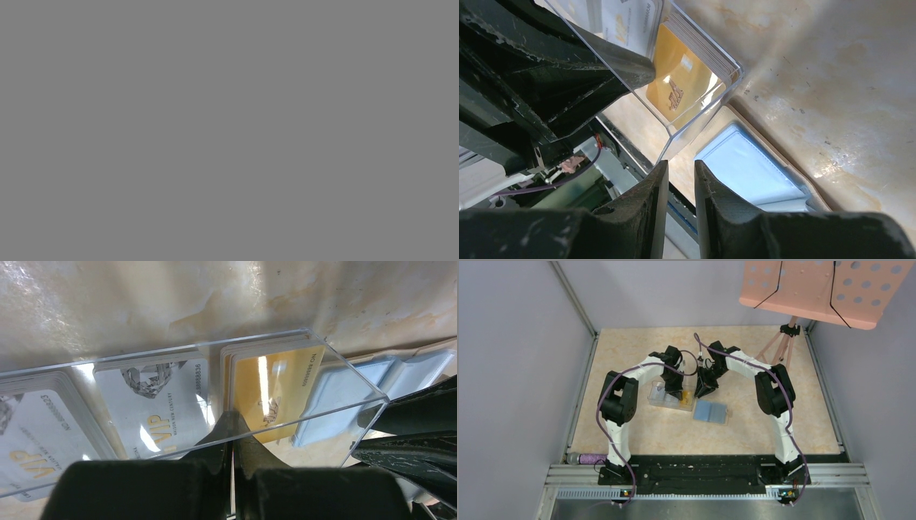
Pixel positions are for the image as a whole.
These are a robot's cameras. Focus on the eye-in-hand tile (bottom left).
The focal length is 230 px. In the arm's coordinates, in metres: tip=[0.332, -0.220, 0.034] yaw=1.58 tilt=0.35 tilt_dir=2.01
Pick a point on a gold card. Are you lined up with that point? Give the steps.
Gold card: at (275, 388)
Spot straight below the gripper: (225, 404)
Error right in the image ≈ 0.028 m
Error up in the image ≈ 0.020 m
Image right, in the arm's axes = (cos(yaw), sin(yaw)) = (cos(1.58), sin(1.58)) = (-0.009, 1.000)
Image up, in the arm's axes = (-sin(yaw), cos(yaw)) = (-1.000, -0.009)
Move = error right * image right + error up * image up = 0.028 * (-0.009, 1.000) + 0.020 * (-1.000, -0.009) = (-0.020, 0.028) m
New position = tip + move = (0.332, -0.220) + (-0.020, 0.028) = (0.312, -0.192) m
Distance to move = sqrt((-0.020)^2 + 0.028^2) = 0.034 m
Lined up (within 0.02 m)? 0.034 >= 0.02, so no
